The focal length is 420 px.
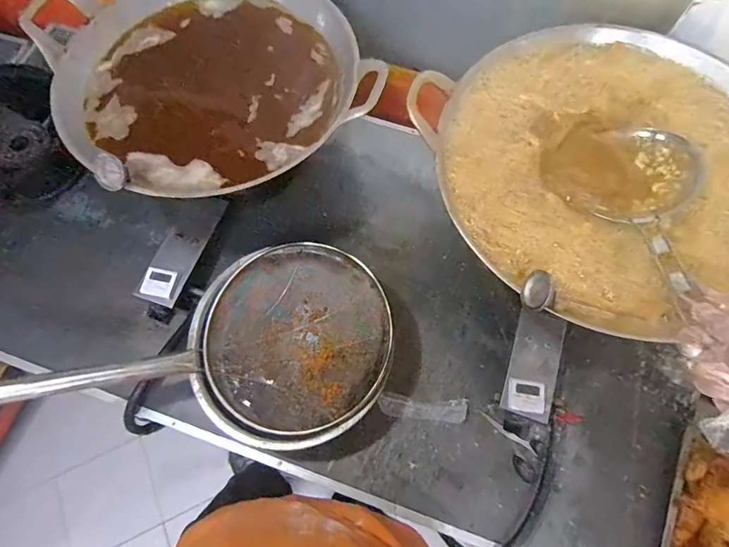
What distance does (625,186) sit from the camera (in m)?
0.618

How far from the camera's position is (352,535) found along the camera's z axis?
0.486 metres

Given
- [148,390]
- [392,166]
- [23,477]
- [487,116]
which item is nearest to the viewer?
[487,116]

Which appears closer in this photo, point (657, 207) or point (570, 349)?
point (657, 207)

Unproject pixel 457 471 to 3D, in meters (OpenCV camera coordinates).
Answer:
(0.164, 0.349, 0.738)

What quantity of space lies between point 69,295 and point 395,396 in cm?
76.0

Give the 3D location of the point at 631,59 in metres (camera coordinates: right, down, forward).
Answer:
(0.458, -0.367, 0.716)

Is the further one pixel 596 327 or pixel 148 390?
pixel 148 390

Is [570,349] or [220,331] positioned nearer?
[220,331]

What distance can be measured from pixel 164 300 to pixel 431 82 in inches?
23.68

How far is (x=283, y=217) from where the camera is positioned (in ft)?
2.925

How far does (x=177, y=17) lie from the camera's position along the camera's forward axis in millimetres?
800

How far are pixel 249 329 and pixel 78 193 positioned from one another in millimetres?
540

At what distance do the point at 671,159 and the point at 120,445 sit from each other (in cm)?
174.4

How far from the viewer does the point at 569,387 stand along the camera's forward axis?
81.5 cm

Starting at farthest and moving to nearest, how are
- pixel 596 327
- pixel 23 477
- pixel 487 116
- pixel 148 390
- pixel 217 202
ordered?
pixel 23 477
pixel 217 202
pixel 148 390
pixel 487 116
pixel 596 327

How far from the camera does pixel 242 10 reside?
0.798 metres

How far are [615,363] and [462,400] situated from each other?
0.319 meters

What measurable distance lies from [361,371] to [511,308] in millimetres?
345

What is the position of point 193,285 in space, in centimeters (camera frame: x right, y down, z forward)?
(-34.3, 2.3, 83.7)

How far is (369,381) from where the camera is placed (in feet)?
2.264

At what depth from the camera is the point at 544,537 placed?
716 mm

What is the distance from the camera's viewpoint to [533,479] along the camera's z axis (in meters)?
0.726
